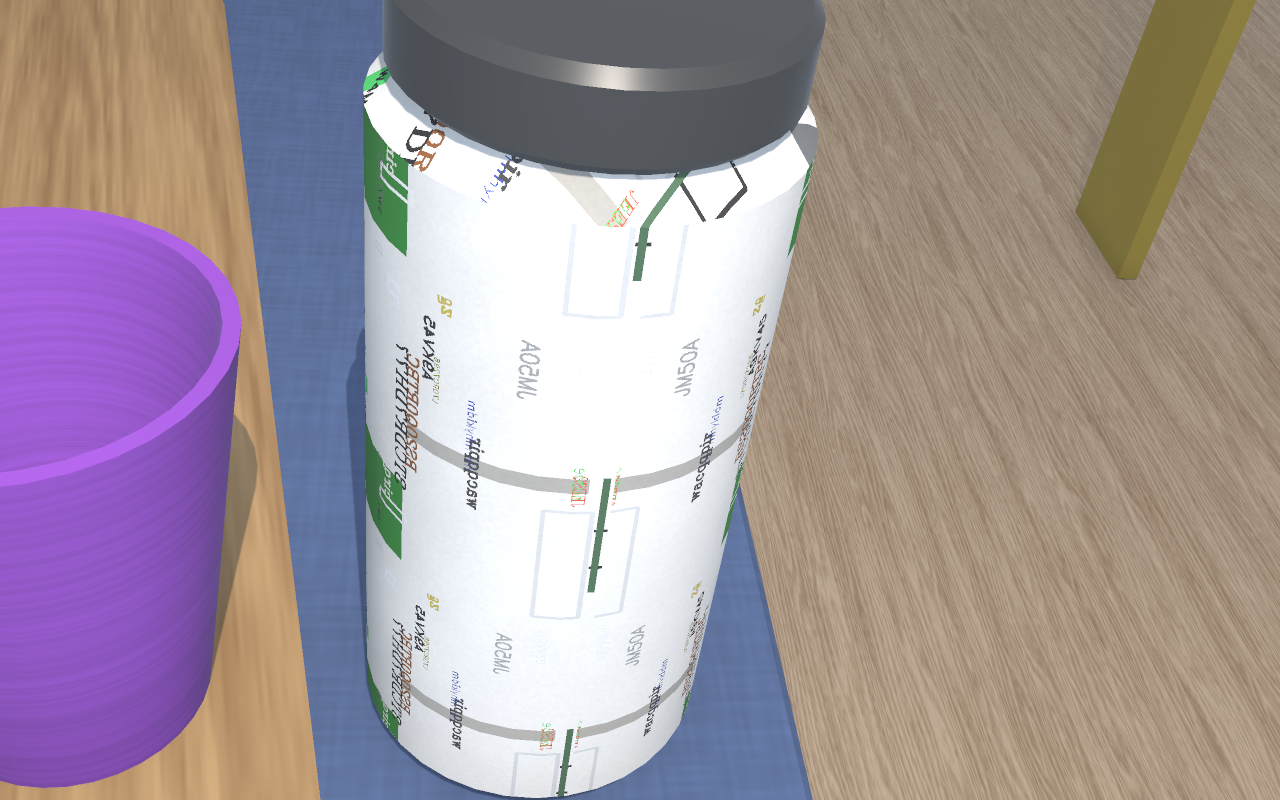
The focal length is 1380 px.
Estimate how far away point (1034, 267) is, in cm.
211.9
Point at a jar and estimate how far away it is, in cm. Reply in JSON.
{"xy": [566, 360], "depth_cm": 19.1}
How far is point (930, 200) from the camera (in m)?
2.237
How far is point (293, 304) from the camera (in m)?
0.373
